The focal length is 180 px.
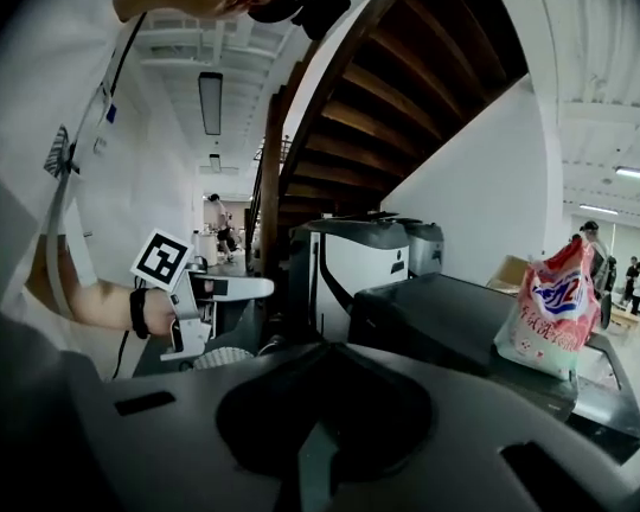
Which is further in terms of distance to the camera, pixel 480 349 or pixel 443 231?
pixel 443 231

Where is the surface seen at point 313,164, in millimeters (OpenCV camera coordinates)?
(-66, -797, 1448)

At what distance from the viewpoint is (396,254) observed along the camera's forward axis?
0.824 m

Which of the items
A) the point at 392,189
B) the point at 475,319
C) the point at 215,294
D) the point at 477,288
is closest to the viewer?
the point at 215,294

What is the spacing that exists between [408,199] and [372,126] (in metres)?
0.884

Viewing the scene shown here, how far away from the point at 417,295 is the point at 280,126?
1750 millimetres

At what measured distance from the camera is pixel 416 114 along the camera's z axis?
1.027m

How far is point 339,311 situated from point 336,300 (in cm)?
5.5

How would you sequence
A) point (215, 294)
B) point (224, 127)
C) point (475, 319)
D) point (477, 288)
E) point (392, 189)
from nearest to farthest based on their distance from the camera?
1. point (215, 294)
2. point (475, 319)
3. point (477, 288)
4. point (392, 189)
5. point (224, 127)

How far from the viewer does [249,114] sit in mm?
2001

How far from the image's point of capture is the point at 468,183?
1.161 meters

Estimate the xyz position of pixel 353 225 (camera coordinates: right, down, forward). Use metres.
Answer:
(0.156, -0.142, 0.809)

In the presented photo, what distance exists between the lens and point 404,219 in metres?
1.369

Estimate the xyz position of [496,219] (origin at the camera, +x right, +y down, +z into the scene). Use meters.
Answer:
(1.396, -0.296, 1.018)

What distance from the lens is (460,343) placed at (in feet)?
0.894

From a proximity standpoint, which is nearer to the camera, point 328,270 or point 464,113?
point 328,270

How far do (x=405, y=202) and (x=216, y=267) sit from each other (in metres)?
3.874

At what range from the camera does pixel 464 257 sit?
1.267m

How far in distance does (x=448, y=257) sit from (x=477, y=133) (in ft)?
3.800

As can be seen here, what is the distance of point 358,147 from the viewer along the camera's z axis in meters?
1.362

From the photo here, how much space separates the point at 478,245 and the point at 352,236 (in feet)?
4.056

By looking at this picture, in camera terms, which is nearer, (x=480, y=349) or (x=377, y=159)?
(x=480, y=349)

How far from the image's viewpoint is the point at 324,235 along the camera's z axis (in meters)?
0.864
